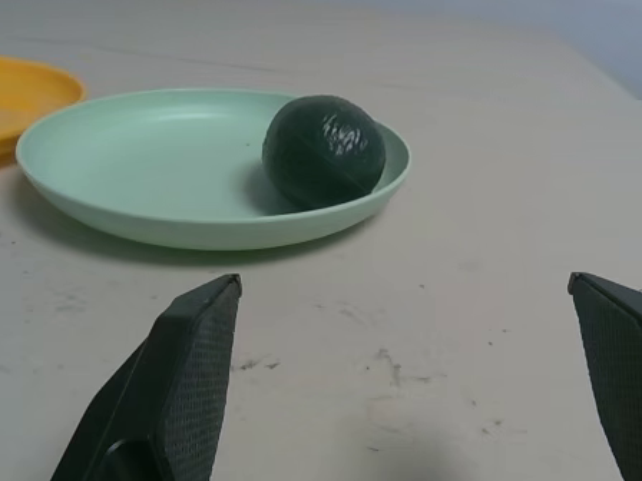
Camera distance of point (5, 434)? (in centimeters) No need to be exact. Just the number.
15
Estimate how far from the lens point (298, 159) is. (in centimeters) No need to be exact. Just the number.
25
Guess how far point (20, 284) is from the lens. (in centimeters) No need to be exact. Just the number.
21
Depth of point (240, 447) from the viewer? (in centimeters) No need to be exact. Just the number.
15
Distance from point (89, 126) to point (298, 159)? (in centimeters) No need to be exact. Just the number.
13
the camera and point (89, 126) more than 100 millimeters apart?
Yes
